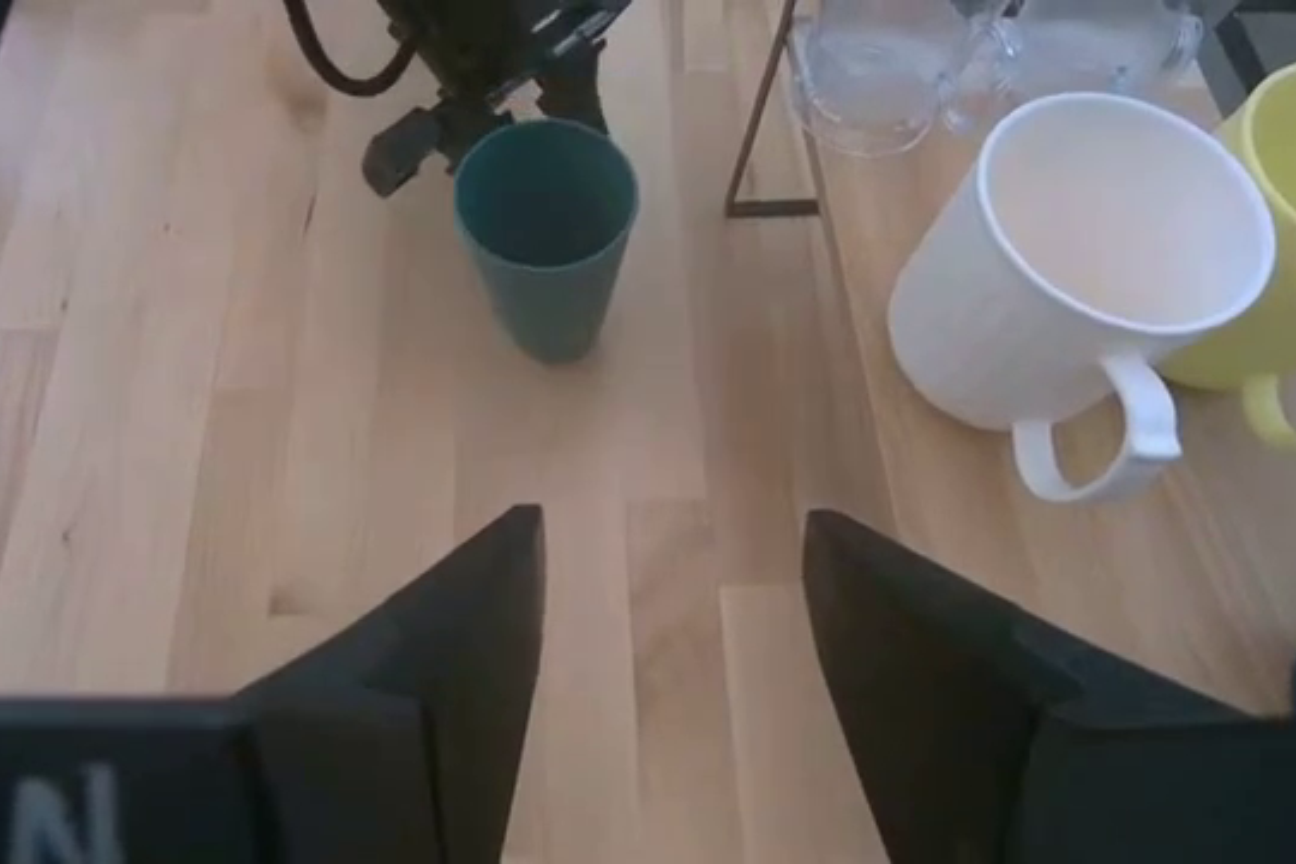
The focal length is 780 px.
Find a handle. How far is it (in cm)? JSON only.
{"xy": [1148, 447], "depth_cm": 21.2}
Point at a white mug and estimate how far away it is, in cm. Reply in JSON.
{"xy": [1095, 253], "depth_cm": 25.5}
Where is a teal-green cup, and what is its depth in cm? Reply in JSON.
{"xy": [546, 176], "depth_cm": 39.4}
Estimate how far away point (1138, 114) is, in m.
0.24
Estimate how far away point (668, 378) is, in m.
0.47
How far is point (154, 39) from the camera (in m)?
0.55
